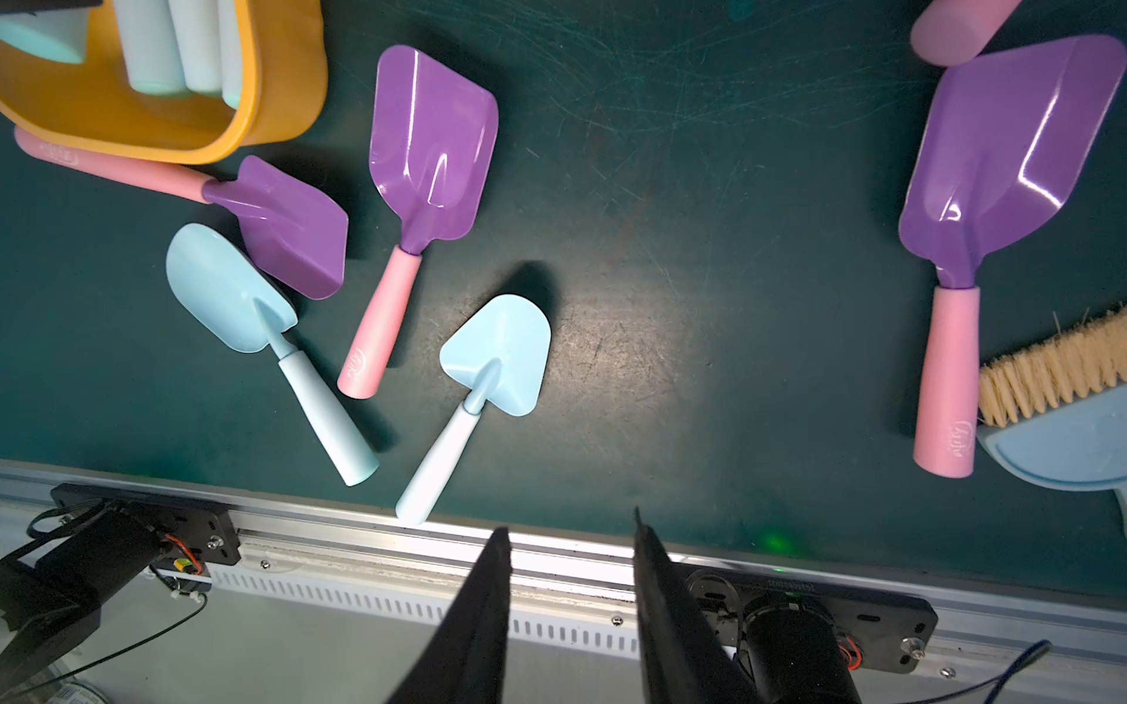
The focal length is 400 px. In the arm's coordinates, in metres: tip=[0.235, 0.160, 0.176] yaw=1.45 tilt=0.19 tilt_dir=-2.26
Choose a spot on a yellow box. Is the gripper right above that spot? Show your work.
Yellow box: pixel (182, 123)
Where the gripper would land: (608, 318)
Gap right in the image ≈ -0.239 m
Gap up in the image ≈ 0.105 m
Image right, in the arm's axes = (cos(yaw), sin(yaw)) = (cos(1.45), sin(1.45)) = (0.121, 0.993)
Image up, in the arm's axes = (-sin(yaw), cos(yaw)) = (-0.993, 0.121)
Move = gap right · image right + gap up · image up = -0.239 · (0.121, 0.993) + 0.105 · (-0.993, 0.121) = (-0.133, -0.225) m
New position = tip + move = (0.235, 0.160) + (-0.133, -0.225) = (0.102, -0.065) m
Length of the move = √((-0.133)² + (-0.225)²) = 0.261 m
Lined up (within 0.02 m)? 0.261 ≥ 0.02, so no
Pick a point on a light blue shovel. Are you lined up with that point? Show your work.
Light blue shovel: pixel (217, 282)
Where the gripper would land: (608, 318)
Gap right in the image ≈ -0.274 m
Gap up in the image ≈ 0.013 m
Image right, in the arm's axes = (cos(yaw), sin(yaw)) = (cos(1.45), sin(1.45)) = (0.121, 0.993)
Image up, in the arm's axes = (-sin(yaw), cos(yaw)) = (-0.993, 0.121)
Move = gap right · image right + gap up · image up = -0.274 · (0.121, 0.993) + 0.013 · (-0.993, 0.121) = (-0.046, -0.271) m
New position = tip + move = (0.235, 0.160) + (-0.046, -0.271) = (0.189, -0.111) m
Length of the move = √((-0.046)² + (-0.271)²) = 0.275 m
Lined up (within 0.02 m)? 0.275 ≥ 0.02, so no
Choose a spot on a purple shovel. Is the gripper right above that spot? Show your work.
Purple shovel: pixel (1019, 106)
Where the gripper would land: (608, 318)
Gap right in the image ≈ 0.181 m
Gap up in the image ≈ 0.108 m
Image right, in the arm's axes = (cos(yaw), sin(yaw)) = (cos(1.45), sin(1.45)) = (0.121, 0.993)
Image up, in the arm's axes = (-sin(yaw), cos(yaw)) = (-0.993, 0.121)
Move = gap right · image right + gap up · image up = 0.181 · (0.121, 0.993) + 0.108 · (-0.993, 0.121) = (-0.085, 0.193) m
New position = tip + move = (0.235, 0.160) + (-0.085, 0.193) = (0.150, 0.353) m
Length of the move = √((-0.085)² + 0.193²) = 0.211 m
Lined up (within 0.02 m)? 0.211 ≥ 0.02, so no
